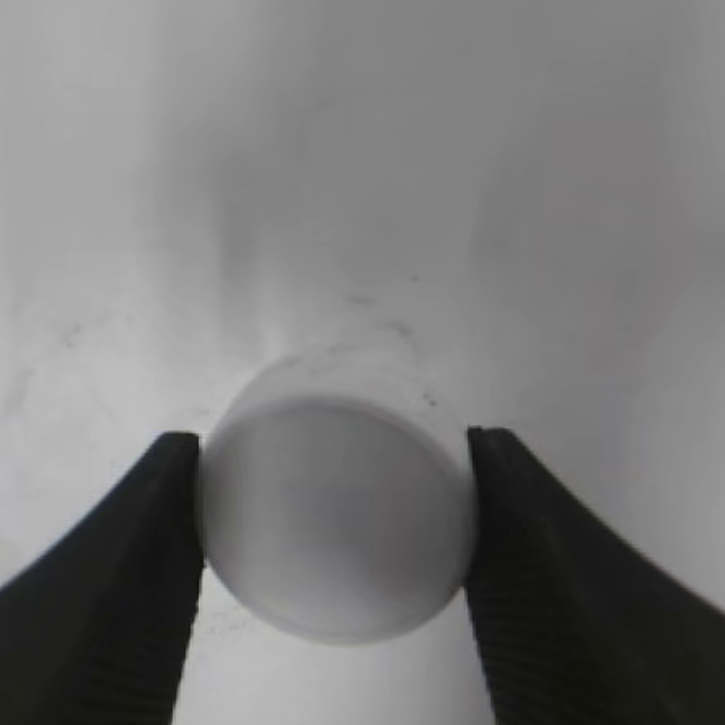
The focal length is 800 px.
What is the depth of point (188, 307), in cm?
15.0
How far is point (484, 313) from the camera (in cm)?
14.8
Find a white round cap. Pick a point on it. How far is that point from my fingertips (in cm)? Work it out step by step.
Where the fingertips would meet: pixel (336, 489), depth ~ 12.1 cm
White round cap: pixel (338, 523), depth ~ 10.4 cm
Ahead = object depth - fingertip depth = 10.4 - 12.1 = -1.7 cm
Right of the fingertips ~ 0.0 cm
Down from the fingertips ~ 0.1 cm
Distance = sqrt(ahead**2 + right**2 + down**2) = sqrt((-1.7)**2 + 0.0**2 + 0.1**2) = 1.7 cm
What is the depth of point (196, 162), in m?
0.140
